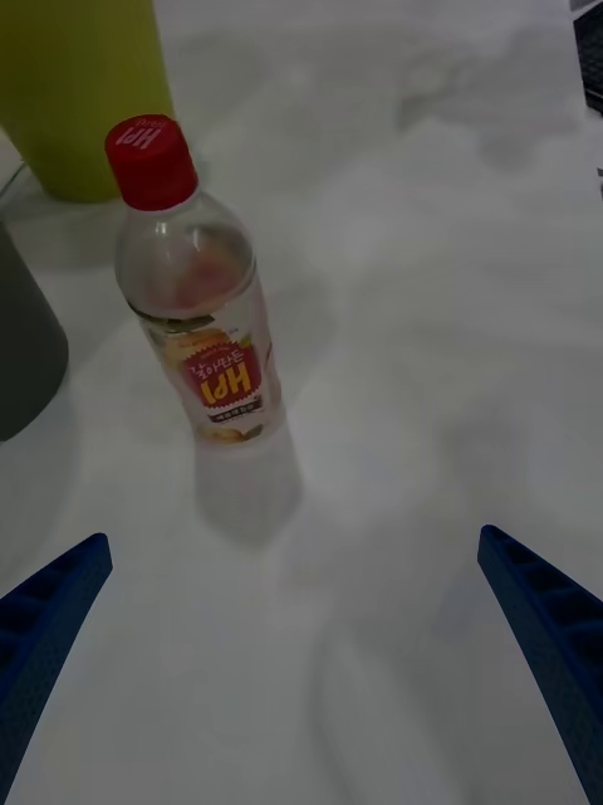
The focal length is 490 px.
Query: 100 millimeters of clearance, enough for the bottle @ (194, 281)?
A) No
B) Yes
Result: B)
